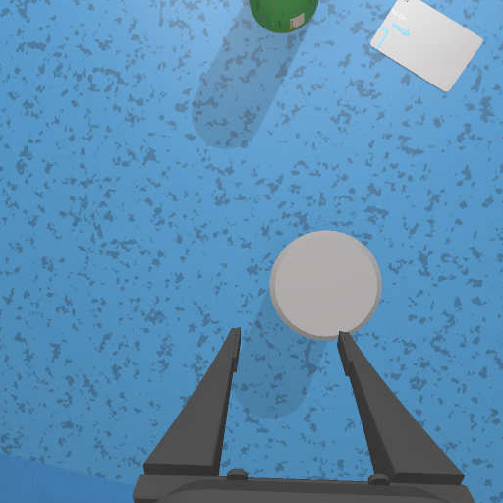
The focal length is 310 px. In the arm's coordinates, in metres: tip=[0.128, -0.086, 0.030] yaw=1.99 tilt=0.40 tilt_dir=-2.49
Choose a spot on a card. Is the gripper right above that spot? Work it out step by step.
Card: at (425, 42)
Going straight down, the gripper lands at: (291, 309)
Error right in the image ≈ 0.112 m
Error up in the image ≈ 0.231 m
Image right, in the arm's axes = (cos(yaw), sin(yaw)) = (cos(1.99), sin(1.99)) = (-0.407, 0.913)
Image up, in the arm's axes = (-sin(yaw), cos(yaw)) = (-0.913, -0.407)
Move = error right * image right + error up * image up = 0.112 * (-0.407, 0.913) + 0.231 * (-0.913, -0.407) = (-0.256, 0.008) m
Target = tip + move = (0.128, -0.086) + (-0.256, 0.008) = (-0.128, -0.078) m
Distance to move = sqrt((-0.256)^2 + 0.008^2) = 0.256 m
Lined up (within 0.02 m)? 0.256 >= 0.02, so no
